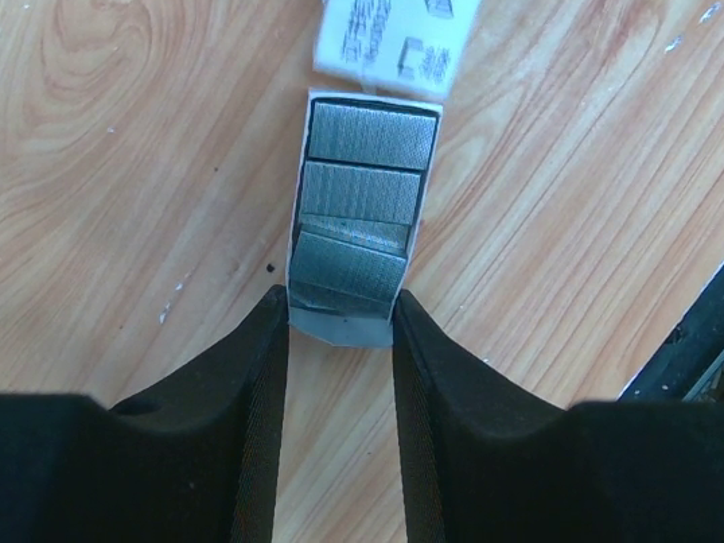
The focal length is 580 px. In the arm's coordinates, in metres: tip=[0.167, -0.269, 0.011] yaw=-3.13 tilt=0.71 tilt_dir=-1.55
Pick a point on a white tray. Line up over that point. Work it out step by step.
White tray: pixel (342, 330)
Where the gripper would land: (341, 297)
Gap right in the picture ≈ 0.001 m
Gap up in the picture ≈ -0.005 m
Picture right, in the arm's axes = (cos(yaw), sin(yaw)) = (cos(-3.13), sin(-3.13)) = (-1.000, -0.012)
Picture up, in the arm's axes = (-sin(yaw), cos(yaw)) = (0.012, -1.000)
Move = gap right · picture right + gap up · picture up = 0.001 · (-1.000, -0.012) + (-0.005) · (0.012, -1.000) = (-0.001, 0.005) m
New position = tip + move = (0.167, -0.269) + (-0.001, 0.005) = (0.166, -0.264) m
Length of the move = √((-0.001)² + 0.005²) = 0.005 m
Lined up to begin with (within 0.02 m)? 0.005 < 0.02, so yes
